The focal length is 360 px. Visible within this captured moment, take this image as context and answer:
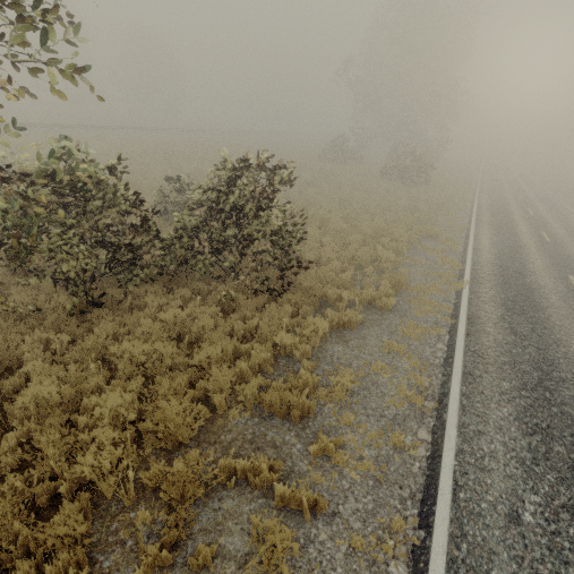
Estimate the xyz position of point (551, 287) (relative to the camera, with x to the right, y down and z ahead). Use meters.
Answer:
(9.15, -0.01, 11.81)

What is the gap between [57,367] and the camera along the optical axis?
6756mm

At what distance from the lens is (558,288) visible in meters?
11.8

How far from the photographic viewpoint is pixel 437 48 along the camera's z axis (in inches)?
1317

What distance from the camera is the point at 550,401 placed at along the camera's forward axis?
6.72 meters

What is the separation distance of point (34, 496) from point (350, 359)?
5.43 m

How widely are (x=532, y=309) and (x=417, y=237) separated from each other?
6428mm

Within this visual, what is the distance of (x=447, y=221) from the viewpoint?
1957 cm

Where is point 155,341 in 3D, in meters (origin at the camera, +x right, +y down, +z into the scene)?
(-2.60, 1.06, 7.62)

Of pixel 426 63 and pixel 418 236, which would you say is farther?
pixel 426 63

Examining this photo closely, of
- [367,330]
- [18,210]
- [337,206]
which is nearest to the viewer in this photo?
[18,210]

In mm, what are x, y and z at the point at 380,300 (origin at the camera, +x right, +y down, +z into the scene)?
(2624, 350, 9854)

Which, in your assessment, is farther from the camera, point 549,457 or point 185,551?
point 549,457

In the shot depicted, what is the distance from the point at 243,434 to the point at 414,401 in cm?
314

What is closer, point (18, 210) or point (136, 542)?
point (136, 542)

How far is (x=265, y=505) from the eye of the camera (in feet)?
16.2

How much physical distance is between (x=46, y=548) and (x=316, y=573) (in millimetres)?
2997

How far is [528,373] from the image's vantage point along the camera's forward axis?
7.47m

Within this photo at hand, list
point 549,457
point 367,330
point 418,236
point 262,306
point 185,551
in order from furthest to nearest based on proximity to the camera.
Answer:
point 418,236
point 262,306
point 367,330
point 549,457
point 185,551

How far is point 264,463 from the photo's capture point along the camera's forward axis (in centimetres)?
501

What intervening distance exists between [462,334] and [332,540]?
5961 millimetres
